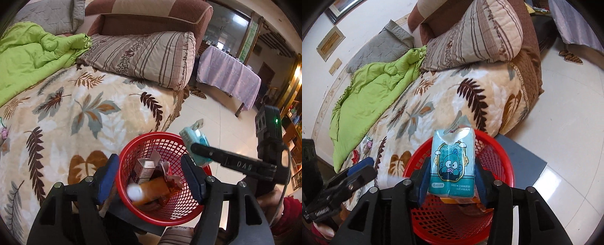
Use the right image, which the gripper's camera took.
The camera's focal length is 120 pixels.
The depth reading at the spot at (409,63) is 61 centimetres.
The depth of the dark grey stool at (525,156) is 28 centimetres.
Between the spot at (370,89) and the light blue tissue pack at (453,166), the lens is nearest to the light blue tissue pack at (453,166).
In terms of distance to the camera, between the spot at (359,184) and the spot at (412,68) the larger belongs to the spot at (412,68).
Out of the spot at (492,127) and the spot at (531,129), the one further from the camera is the spot at (531,129).
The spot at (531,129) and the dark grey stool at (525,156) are 35 centimetres apart.
